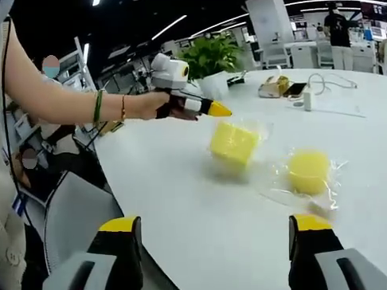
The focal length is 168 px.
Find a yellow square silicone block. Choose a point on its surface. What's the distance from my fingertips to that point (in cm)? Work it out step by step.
Where the fingertips would meet: pixel (228, 213), depth ≈ 12.8 cm
Yellow square silicone block: pixel (234, 142), depth ≈ 34.5 cm
Ahead = object depth - fingertip depth = 34.5 - 12.8 = 21.7 cm
Right of the fingertips ≈ 3.0 cm
Down from the fingertips ≈ -6.1 cm
Total distance = sqrt(ahead^2 + right^2 + down^2) = sqrt(21.7^2 + 3.0^2 + (-6.1)^2) = 22.7 cm
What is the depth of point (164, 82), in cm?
31.8
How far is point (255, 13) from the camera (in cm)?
397.4
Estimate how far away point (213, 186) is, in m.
0.34
